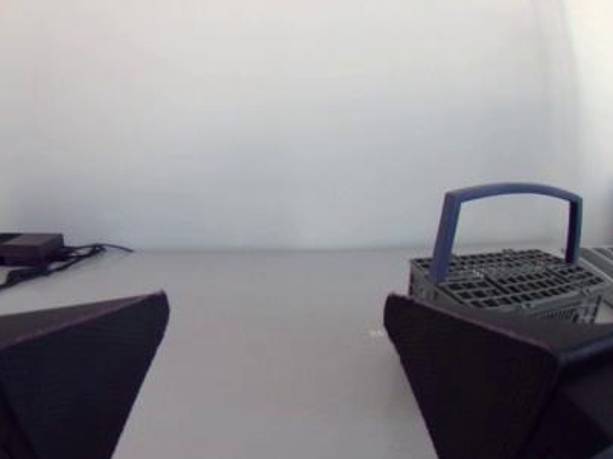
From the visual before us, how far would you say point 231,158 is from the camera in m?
0.76

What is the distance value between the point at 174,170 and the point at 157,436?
0.63 m

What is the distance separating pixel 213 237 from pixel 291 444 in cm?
60.3

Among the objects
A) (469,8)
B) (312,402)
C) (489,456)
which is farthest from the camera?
(469,8)

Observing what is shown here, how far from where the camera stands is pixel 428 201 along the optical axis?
830 millimetres

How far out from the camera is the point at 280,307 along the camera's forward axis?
1.739ft

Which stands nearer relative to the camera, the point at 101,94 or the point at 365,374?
the point at 365,374

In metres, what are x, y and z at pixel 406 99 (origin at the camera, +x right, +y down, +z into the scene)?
(0.246, -0.309, 0.764)

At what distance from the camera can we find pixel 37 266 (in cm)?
59.0

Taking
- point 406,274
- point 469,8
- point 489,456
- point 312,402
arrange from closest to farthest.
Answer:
point 489,456, point 312,402, point 406,274, point 469,8

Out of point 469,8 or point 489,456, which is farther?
point 469,8

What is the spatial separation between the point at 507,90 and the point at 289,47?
0.60 metres

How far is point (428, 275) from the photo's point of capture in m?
0.33

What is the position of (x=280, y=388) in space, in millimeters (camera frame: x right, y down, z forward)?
(-25, 169, 339)

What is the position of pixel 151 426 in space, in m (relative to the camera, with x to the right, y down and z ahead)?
(-0.141, 0.188, 0.262)

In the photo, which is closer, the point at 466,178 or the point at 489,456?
the point at 489,456

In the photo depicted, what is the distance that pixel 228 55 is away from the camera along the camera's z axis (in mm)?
703

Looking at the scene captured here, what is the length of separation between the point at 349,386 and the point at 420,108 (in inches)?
26.42

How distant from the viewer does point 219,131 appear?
744 mm

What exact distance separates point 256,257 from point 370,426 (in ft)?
1.72

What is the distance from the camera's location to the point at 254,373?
36.3cm

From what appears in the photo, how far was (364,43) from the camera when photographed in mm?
723

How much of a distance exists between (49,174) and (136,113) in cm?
30.5
